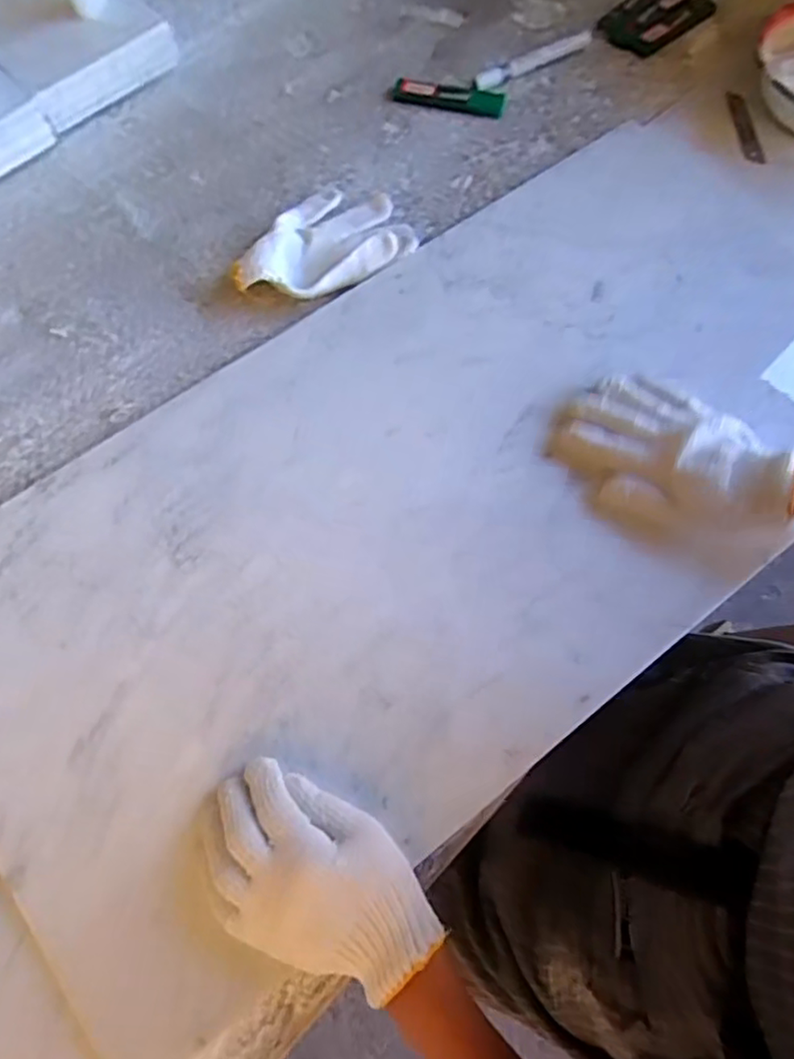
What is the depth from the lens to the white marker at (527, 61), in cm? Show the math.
Edge pixels: (475, 86), (594, 37)
Physical size parallel to the image plane ≈ 13.6 cm
Apparent size = sqrt((594 - 475)^2 + (86 - 37)^2) = 129 px
Focal length ≈ 600 px
Depth = focal length * physical size / apparent size = 600 * 13.6 / 129 = 63.3 cm
